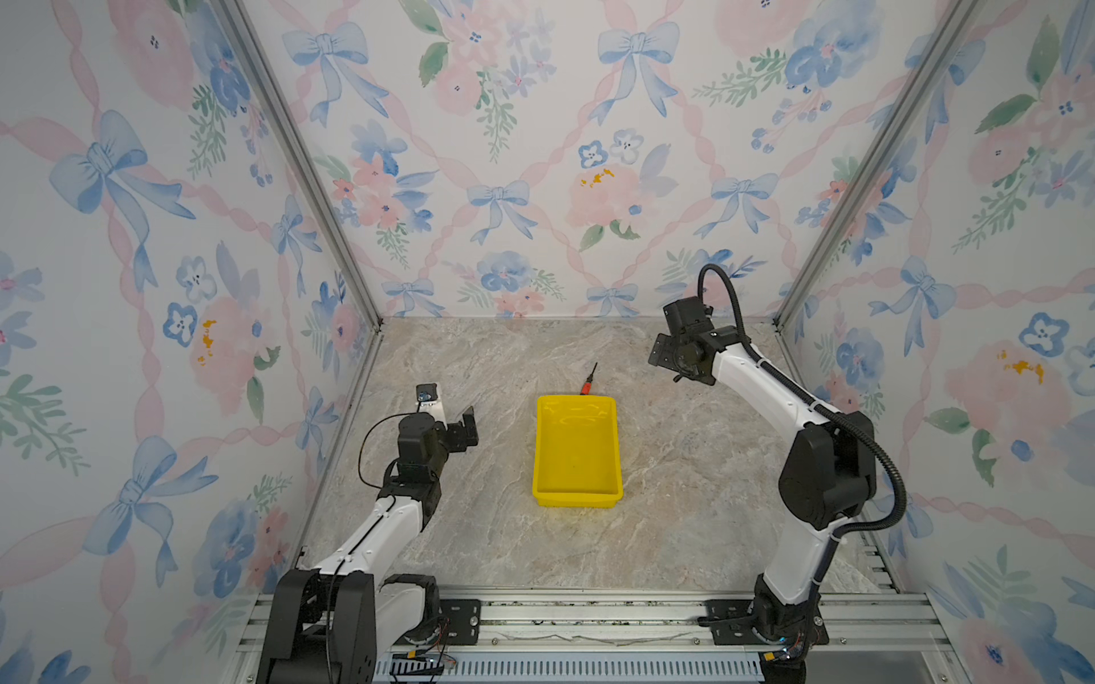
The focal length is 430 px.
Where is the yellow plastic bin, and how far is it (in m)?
(577, 459), 0.955 m
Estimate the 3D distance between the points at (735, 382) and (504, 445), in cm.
55.0
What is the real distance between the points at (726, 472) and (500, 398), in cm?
55.1
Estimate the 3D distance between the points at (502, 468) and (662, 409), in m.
0.413
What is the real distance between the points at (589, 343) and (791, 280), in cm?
57.1
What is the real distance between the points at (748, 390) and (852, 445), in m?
0.138
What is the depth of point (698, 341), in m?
0.675
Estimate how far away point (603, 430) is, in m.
0.921
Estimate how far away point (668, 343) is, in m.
0.852
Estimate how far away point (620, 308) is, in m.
1.236
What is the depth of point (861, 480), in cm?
51.5
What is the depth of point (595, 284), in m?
1.170
